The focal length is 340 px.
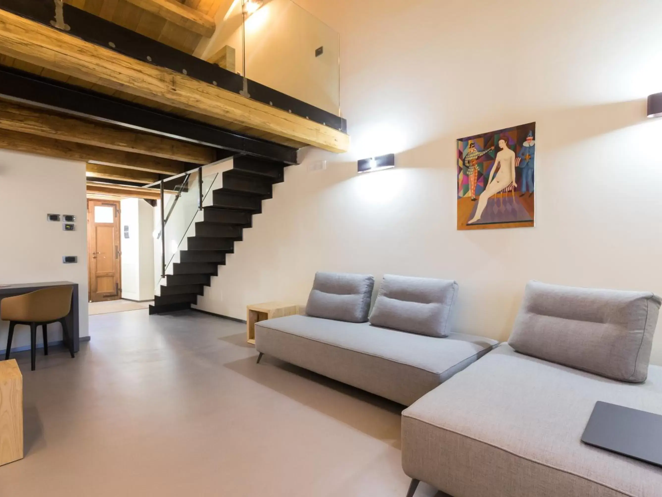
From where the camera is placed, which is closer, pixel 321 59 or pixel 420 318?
pixel 420 318

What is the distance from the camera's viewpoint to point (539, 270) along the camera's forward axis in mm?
2723

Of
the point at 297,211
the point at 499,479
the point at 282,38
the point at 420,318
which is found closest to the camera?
the point at 499,479

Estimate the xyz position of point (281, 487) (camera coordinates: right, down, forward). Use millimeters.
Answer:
(-252, 1200, 1682)

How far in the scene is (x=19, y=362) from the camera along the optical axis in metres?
3.35

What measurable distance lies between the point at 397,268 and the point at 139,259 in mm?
6097

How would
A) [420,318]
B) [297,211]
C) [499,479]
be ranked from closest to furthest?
[499,479] → [420,318] → [297,211]

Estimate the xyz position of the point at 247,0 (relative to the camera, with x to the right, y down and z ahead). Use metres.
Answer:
(-0.83, -2.45, 3.30)

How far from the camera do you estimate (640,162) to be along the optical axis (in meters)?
2.34

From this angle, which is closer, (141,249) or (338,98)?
(338,98)

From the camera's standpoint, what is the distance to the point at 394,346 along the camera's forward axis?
8.45 ft

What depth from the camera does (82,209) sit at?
4204 mm

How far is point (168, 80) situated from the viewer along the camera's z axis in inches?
97.3

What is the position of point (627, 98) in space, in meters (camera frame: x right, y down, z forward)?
(2.02, -1.02, 2.37)

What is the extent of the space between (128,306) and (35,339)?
366 cm

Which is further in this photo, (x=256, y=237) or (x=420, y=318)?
(x=256, y=237)

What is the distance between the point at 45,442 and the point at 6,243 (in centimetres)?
286

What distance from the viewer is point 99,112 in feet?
9.01

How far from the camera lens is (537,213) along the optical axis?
2.73 metres

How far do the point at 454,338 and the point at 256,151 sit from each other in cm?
296

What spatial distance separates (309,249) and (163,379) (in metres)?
2.23

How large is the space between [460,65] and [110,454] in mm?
3981

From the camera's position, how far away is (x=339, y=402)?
104 inches
